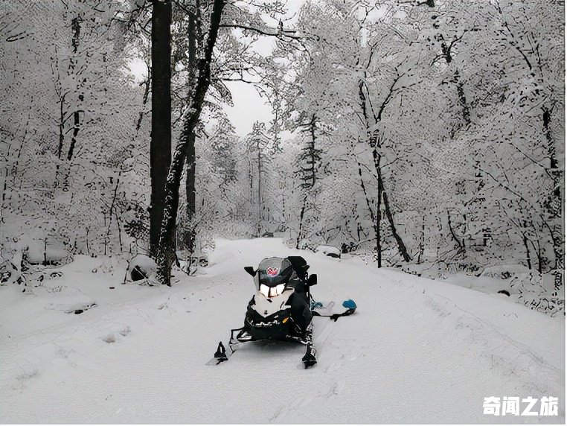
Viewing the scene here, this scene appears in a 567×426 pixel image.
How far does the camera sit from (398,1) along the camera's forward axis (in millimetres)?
16438

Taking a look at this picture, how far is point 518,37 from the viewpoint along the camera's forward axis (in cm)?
1038

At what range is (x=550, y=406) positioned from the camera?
3.69 meters

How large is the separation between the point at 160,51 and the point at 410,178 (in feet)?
37.4

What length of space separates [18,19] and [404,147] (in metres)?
14.2

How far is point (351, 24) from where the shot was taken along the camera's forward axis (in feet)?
54.9

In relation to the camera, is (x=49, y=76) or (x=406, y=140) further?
(x=406, y=140)

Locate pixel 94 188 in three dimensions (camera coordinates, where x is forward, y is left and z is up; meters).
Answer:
(13.18, 6.15, 0.78)

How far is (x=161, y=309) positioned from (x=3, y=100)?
7.96 metres

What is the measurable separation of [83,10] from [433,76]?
42.3 ft

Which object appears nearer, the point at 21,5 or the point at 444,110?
the point at 21,5

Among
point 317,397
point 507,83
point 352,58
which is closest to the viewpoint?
point 317,397

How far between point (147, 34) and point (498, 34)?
1114cm

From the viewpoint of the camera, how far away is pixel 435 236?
15.0 meters

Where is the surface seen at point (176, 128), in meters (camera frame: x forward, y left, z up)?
(17.80, 4.68, 3.70)

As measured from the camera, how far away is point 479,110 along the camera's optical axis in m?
13.6

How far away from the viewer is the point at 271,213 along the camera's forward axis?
7744cm

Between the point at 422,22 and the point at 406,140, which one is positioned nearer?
the point at 422,22

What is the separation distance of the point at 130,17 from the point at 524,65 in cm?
1151

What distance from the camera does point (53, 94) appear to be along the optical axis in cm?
1240

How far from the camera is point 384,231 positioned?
66.2ft

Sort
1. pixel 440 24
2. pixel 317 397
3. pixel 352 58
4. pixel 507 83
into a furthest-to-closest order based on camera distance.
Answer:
pixel 352 58 → pixel 440 24 → pixel 507 83 → pixel 317 397

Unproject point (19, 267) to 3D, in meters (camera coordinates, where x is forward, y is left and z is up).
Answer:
(8.57, 5.57, -1.15)
